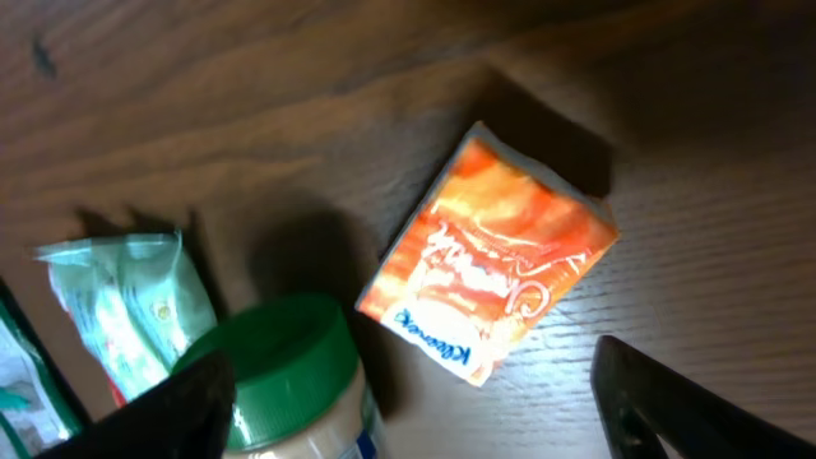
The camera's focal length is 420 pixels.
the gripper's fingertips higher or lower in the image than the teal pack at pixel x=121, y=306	Lower.
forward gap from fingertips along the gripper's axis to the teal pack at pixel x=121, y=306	82 millimeters.
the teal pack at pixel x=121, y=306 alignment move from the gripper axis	Left: 129 millimeters / down: 39 millimeters.
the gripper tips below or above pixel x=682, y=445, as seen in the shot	Above.
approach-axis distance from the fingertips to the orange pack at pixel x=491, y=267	37 millimeters.
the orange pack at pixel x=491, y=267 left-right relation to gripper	Right.
